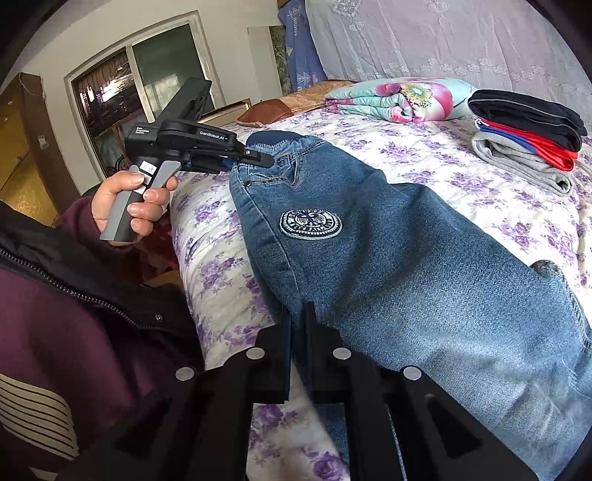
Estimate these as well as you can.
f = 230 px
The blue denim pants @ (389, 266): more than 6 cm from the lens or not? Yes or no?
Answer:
Yes.
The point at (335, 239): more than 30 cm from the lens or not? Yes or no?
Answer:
No.
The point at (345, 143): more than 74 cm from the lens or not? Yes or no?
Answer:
No.
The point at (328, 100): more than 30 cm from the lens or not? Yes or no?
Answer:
Yes.
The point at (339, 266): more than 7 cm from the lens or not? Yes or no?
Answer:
Yes.
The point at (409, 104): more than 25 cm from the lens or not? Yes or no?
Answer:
Yes.
